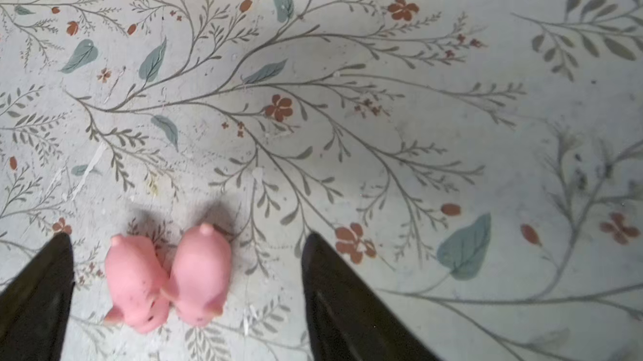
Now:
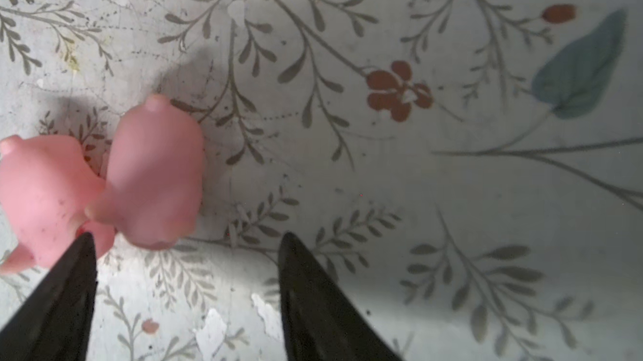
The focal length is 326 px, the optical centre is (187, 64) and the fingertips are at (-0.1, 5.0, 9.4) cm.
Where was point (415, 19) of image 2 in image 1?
[364, 197]
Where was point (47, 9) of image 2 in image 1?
[143, 152]
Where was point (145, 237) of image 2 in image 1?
[192, 315]
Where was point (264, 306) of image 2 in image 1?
out of view
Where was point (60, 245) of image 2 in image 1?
[140, 310]
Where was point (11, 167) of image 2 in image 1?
[117, 254]
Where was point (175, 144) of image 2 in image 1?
[215, 257]
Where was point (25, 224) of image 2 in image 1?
[121, 292]
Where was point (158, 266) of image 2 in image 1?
[194, 341]
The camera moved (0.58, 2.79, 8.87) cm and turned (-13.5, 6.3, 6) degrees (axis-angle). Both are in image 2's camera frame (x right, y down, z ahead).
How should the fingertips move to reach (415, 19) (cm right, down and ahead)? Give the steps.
Match in image 1: (364, 197)
Lens distortion: small
With the camera's turn undone = (364, 197) rotated by (13.5, -6.3, -6) degrees = (319, 95)
Disparity in x = 319 - 415 = -96 px
Pixels from centre = 319 - 187 = 132 px
Depth = (focal length × move right - pixels from centre × move ahead) / disparity = (326 × 0.58 - 132 × 8.87) / (-96) = (189.08 - 1170.84) / (-96) = -981.76 / (-96) = 10.2 cm
Right of the camera = (x - centre x) × depth / focal length = (415 - 187) × 10.2 / 326 = 7.1 cm
Down from the camera = (y - centre y) × depth / focal length = (19 - 64) × 10.2 / 326 = -1.4 cm
Offset = (right, down, depth) - fingertips = (7.1, -1.4, 10.2) - (-0.1, 5.0, 9.4) = (7.2, -6.4, 0.8) cm
Between the fingers? no
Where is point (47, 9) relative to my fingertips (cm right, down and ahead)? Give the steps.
Match in image 1: (143, 152)
Lens distortion: small, but non-square pixels can throw off triangulation
Depth by eye ≈ 13.1 cm
Right of the camera = (x - centre x) × depth / focal length = (47 - 187) × 13.1 / 326 = -5.6 cm
Down from the camera = (y - centre y) × depth / focal length = (9 - 64) × 13.1 / 326 = -2.2 cm
Offset = (right, down, depth) - fingertips = (-5.6, -2.2, 13.1) - (-0.1, 5.0, 9.4) = (-5.5, -7.2, 3.7) cm
Between the fingers? no
